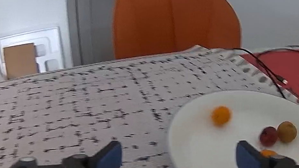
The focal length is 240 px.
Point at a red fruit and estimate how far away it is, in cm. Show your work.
Pixel: (268, 136)
Edges: (261, 144), (276, 129)
Apparent span = sqrt((276 - 261)^2 + (144 - 129)^2) = 21 px
True span: about 2.6 cm
Depth = focal length * true span / apparent span = 240 * 2.6 / 21 = 29.7 cm
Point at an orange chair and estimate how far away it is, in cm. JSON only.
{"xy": [176, 18], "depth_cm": 81.7}
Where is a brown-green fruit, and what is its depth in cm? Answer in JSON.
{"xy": [287, 130], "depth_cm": 27.9}
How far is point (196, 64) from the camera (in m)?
0.497
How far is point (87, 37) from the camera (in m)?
1.588
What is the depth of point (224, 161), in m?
0.263
